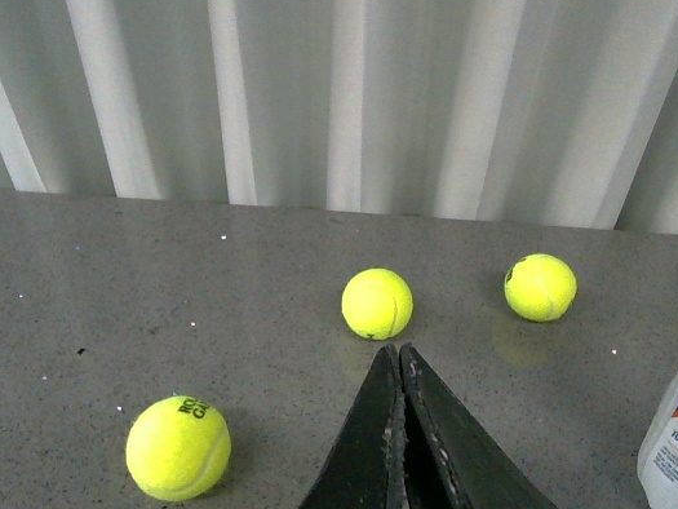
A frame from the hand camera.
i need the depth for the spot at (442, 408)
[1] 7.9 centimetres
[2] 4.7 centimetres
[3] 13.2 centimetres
[1] 7.9 centimetres

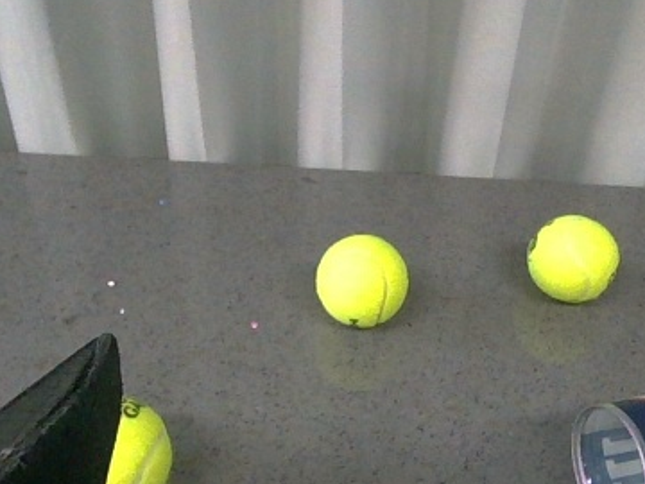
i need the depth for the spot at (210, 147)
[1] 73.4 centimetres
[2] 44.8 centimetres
[1] 73.4 centimetres

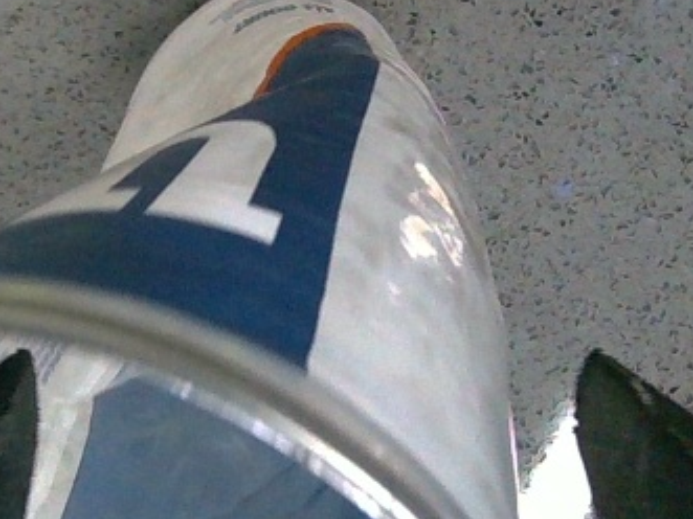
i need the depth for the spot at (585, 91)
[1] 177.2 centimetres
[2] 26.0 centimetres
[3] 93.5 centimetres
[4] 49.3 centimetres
[2] 26.0 centimetres

